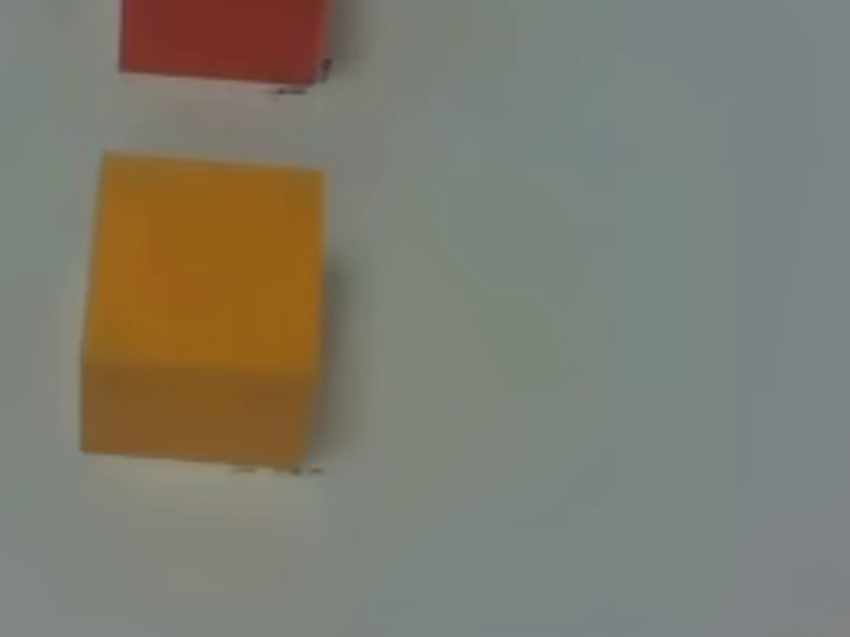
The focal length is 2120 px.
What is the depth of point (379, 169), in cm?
43.1
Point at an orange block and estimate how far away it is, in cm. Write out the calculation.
Position in the image: (204, 327)
Endpoints: (194, 461), (216, 167)
Apparent span = √((216 − 194)² + (461 − 167)²) = 295 px
Physical span ≈ 5.4 cm
Depth = focal length × physical span / apparent span = 2120 × 5.4 / 295 = 38.8 cm
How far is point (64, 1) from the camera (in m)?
0.451
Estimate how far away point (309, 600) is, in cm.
38.0
